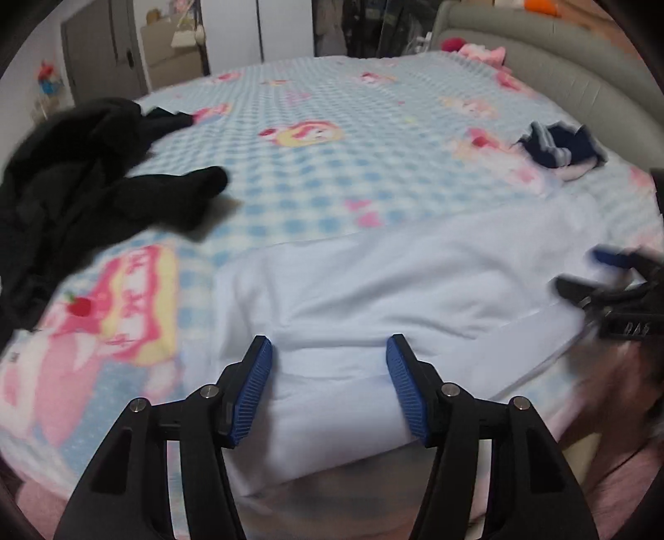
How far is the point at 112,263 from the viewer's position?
16.9cm

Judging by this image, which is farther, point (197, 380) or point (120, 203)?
point (120, 203)

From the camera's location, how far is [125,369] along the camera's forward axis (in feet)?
0.33

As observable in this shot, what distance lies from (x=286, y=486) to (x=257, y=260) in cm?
12.9

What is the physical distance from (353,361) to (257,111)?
52.1cm

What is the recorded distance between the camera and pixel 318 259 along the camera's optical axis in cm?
15.6

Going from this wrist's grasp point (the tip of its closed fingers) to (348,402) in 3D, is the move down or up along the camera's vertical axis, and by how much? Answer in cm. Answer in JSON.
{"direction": "down", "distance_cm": 2.3}

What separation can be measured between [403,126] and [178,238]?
14.35 inches

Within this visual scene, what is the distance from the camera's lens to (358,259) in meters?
0.15

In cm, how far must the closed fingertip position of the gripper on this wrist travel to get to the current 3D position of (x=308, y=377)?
2.1

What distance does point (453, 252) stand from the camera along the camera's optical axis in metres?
0.15

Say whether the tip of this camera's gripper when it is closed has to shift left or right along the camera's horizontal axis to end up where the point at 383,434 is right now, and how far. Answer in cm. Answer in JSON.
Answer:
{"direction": "right", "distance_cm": 2.5}

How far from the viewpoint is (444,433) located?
2.28 inches

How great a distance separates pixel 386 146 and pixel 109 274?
0.34 meters

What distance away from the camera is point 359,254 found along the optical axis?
0.509ft

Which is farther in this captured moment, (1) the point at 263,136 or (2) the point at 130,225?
(1) the point at 263,136

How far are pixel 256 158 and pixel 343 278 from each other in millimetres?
217

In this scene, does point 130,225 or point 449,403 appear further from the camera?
point 130,225

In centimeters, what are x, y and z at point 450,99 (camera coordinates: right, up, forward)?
(33.8, 47.6, 50.8)

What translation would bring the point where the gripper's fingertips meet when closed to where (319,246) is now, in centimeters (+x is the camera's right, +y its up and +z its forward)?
(-0.4, 5.4, 3.1)

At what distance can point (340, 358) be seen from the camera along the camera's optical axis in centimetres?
12.4

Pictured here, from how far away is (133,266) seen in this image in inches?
6.36

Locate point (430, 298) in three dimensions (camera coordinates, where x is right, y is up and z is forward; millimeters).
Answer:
(60, -13, 138)

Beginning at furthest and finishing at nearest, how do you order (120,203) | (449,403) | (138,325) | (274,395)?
(120,203) > (138,325) > (274,395) > (449,403)

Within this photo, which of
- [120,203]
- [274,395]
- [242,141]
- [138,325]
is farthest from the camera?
[242,141]

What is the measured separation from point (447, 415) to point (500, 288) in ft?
0.38

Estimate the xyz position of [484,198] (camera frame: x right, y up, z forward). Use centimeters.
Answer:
(17.2, 8.4, 22.9)
